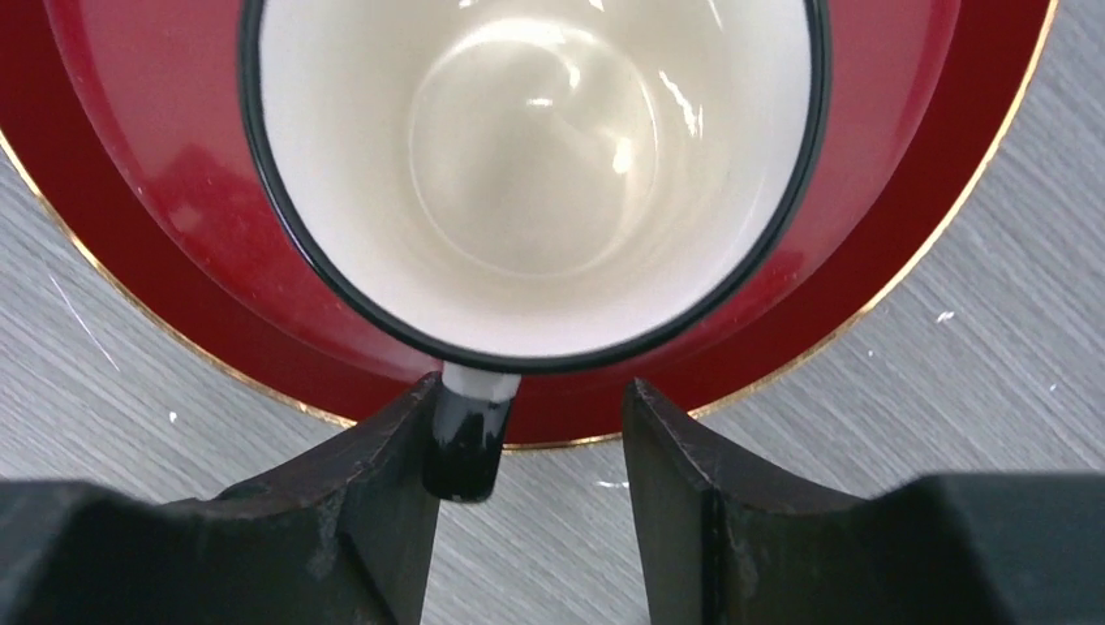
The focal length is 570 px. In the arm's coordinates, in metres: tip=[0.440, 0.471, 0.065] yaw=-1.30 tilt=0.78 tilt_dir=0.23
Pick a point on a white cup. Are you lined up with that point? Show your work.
White cup: at (534, 159)
Spot straight below the gripper: (531, 360)
Gap right in the image: about 0.001 m
Gap up in the image: about 0.062 m
Image right, in the arm's axes = (cos(yaw), sin(yaw)) = (cos(-1.30), sin(-1.30)) = (0.267, -0.964)
Image up, in the arm's axes = (-sin(yaw), cos(yaw)) = (0.964, 0.267)
Move = gap right * image right + gap up * image up = 0.001 * (0.267, -0.964) + 0.062 * (0.964, 0.267) = (0.060, 0.016) m
New position = tip + move = (0.440, 0.471) + (0.060, 0.016) = (0.500, 0.487) m
Length of the move = sqrt(0.060^2 + 0.016^2) = 0.062 m
Lined up (within 0.02 m)? 0.062 >= 0.02, so no
